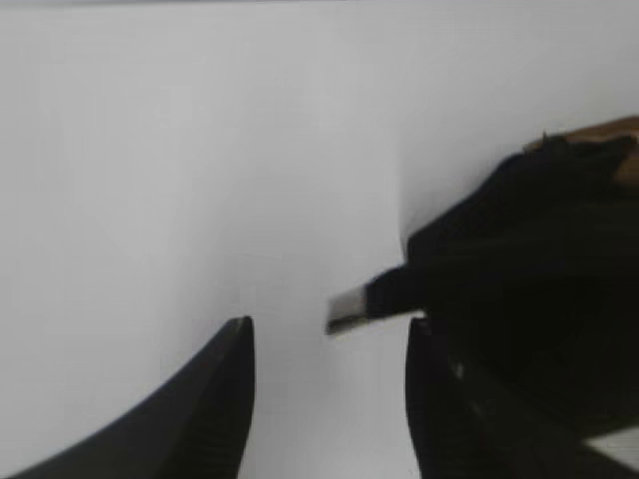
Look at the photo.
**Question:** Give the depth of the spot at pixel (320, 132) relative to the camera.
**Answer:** The depth is 0.403 metres.

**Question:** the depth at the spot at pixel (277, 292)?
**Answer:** Close to 0.357 metres.

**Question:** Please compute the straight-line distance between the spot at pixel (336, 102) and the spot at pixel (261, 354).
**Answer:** Roughly 0.213 metres.

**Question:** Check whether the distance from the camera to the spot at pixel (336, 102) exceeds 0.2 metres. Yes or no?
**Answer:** yes

